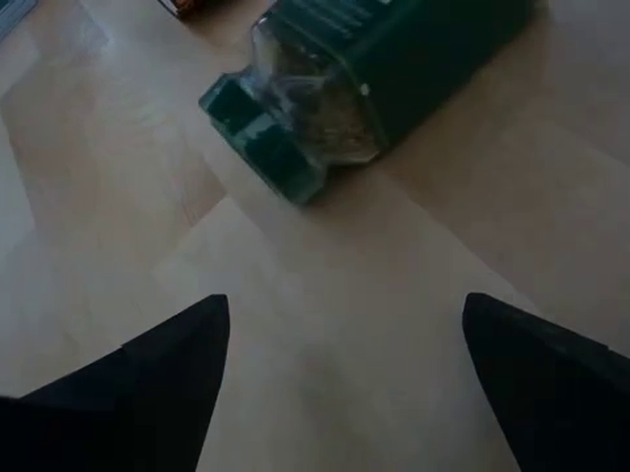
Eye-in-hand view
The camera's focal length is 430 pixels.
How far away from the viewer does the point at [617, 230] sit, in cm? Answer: ~10.5 cm
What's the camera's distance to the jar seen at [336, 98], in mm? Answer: ~114 mm
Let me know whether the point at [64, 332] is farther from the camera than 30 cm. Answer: no
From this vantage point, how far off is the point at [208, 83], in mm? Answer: ~191 mm
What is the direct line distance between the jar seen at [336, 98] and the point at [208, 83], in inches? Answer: ~3.9 in
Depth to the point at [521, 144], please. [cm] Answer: ~12.3 cm
